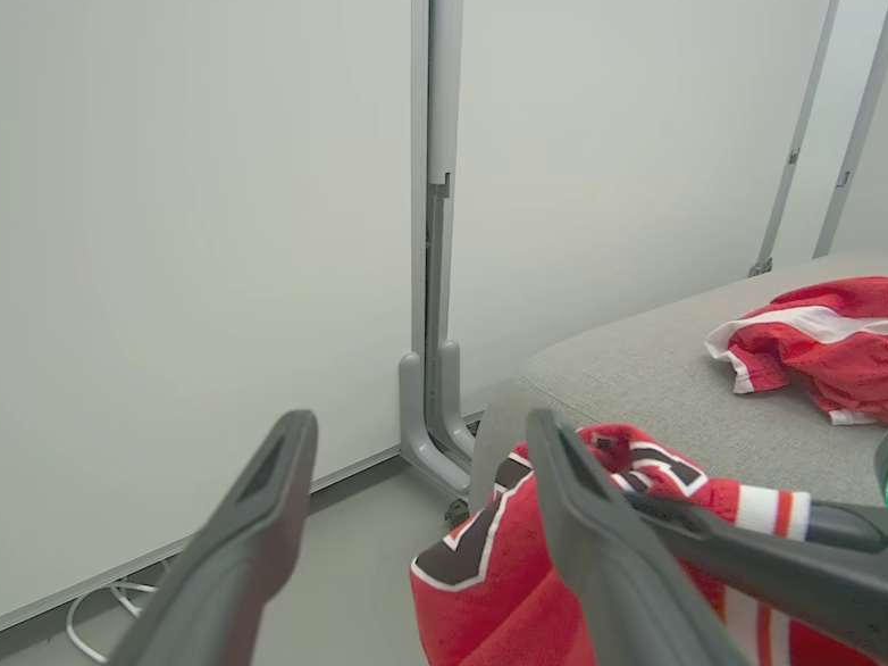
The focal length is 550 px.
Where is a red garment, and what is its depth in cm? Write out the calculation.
Position in the image: (848, 330)
Endpoints: (814, 286), (852, 423)
Size in the image = √((852 − 814)² + (423 − 286)²) = 142 px
Physical size ≈ 12.8 cm
Distance = focal length × physical size ÷ size in the image = 550 × 12.8 ÷ 142 = 49.6 cm
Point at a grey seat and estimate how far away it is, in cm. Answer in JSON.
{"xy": [636, 375], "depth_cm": 55.2}
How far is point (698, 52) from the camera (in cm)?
97.4
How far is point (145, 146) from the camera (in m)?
0.53
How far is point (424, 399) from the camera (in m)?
0.92
